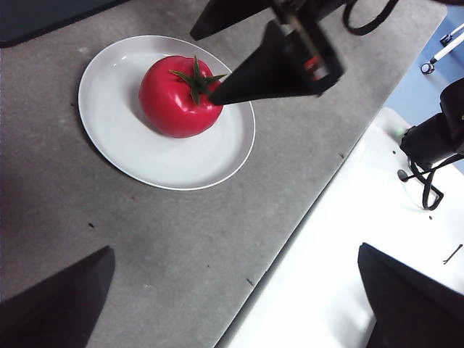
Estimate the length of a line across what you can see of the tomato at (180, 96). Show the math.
True span ≈ 7.9 cm
Edge pixels: (179, 137), (182, 57)
Apparent span = √((182 − 179)² + (137 − 57)²) = 80 px
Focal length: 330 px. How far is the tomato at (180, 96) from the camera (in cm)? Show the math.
Depth = focal length × true span / apparent span = 330 × 7.9 / 80 = 32.6 cm
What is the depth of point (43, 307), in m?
0.084
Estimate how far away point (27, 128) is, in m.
0.299
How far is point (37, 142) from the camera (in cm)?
29.8
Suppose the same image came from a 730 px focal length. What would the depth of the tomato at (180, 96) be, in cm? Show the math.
Depth = focal length × true span / apparent span = 730 × 7.9 / 80 = 72.1 cm
